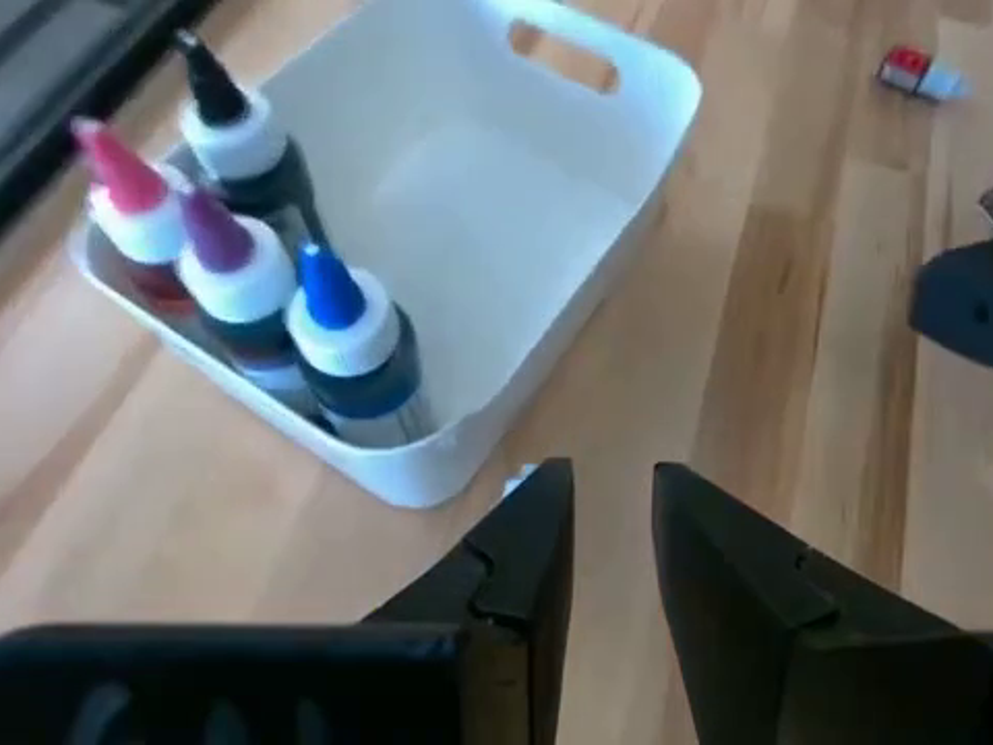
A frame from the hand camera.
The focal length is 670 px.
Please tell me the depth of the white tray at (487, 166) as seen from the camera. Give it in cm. 33.2
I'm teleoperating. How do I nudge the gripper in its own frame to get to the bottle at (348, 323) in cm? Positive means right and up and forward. (-6.6, 0.9, 7.2)
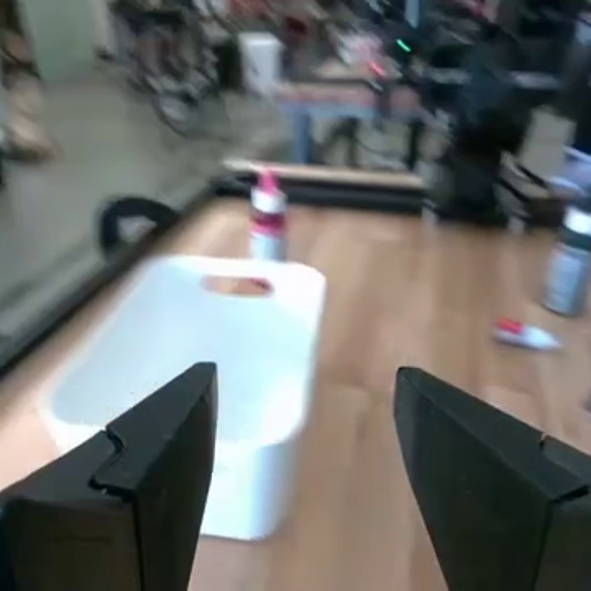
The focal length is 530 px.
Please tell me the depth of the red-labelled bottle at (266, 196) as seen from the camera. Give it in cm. 52.3
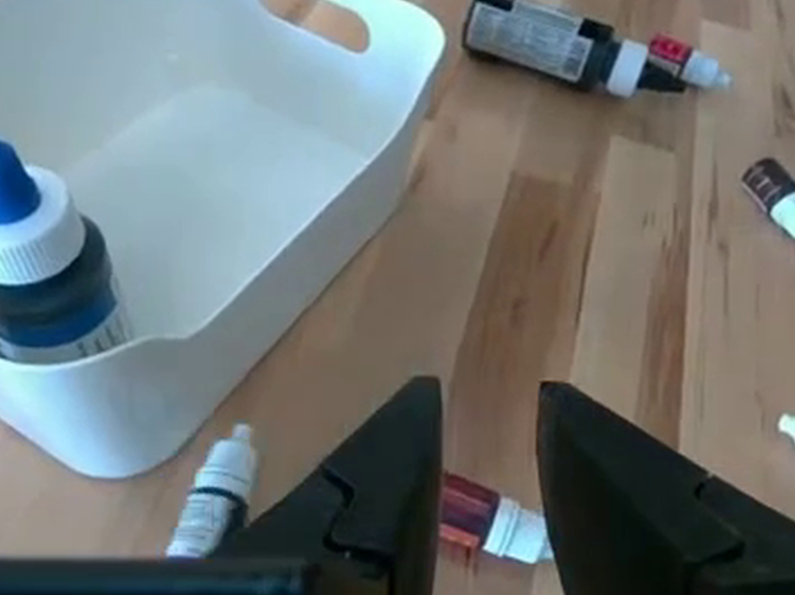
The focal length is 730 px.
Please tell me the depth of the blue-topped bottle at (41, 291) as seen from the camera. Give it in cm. 17.7
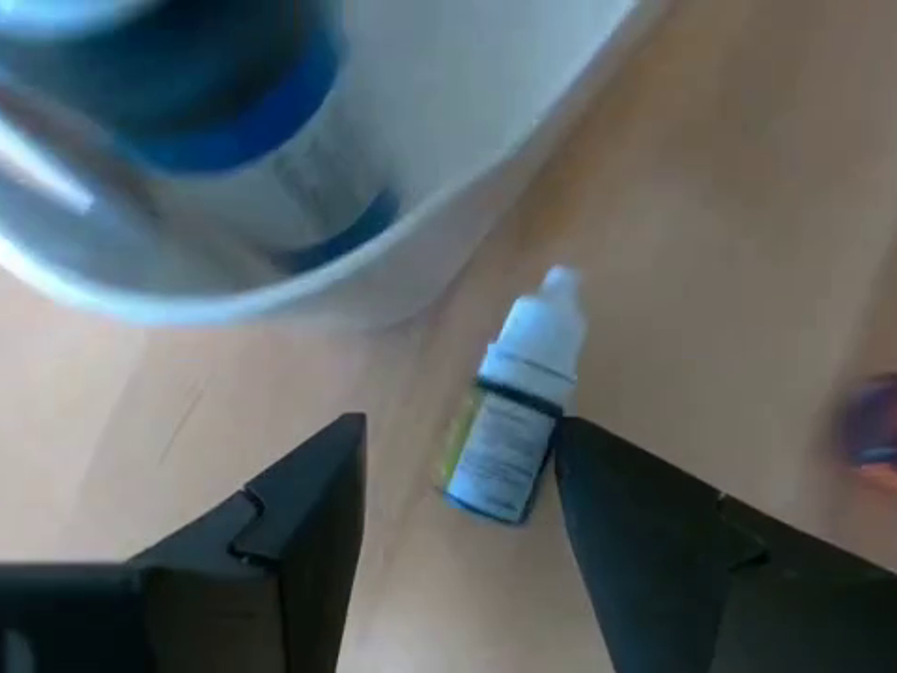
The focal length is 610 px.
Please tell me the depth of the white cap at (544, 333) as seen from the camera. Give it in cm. 11.3
